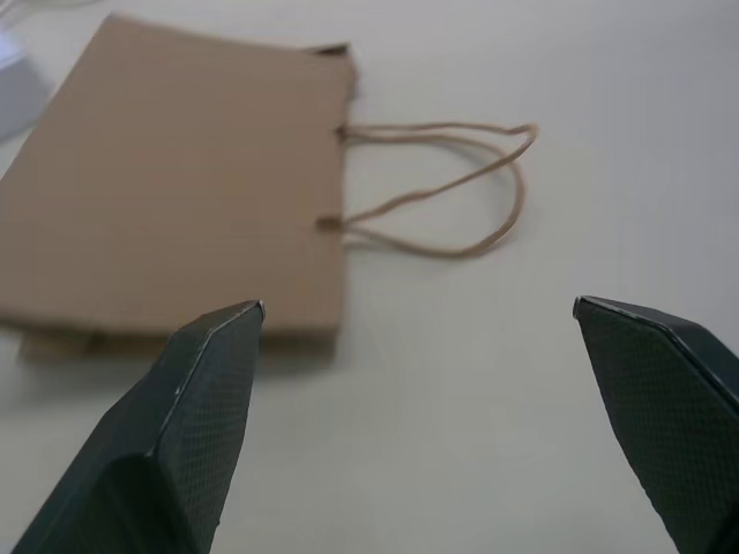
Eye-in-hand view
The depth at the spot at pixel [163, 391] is 0.061 m.
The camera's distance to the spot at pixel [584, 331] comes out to 0.098 m.
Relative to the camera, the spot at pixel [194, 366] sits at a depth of 0.065 m.
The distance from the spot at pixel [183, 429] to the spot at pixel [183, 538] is 0.015 m.
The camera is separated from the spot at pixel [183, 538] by 0.061 m.
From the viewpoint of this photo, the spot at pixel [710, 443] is 0.062 m away.
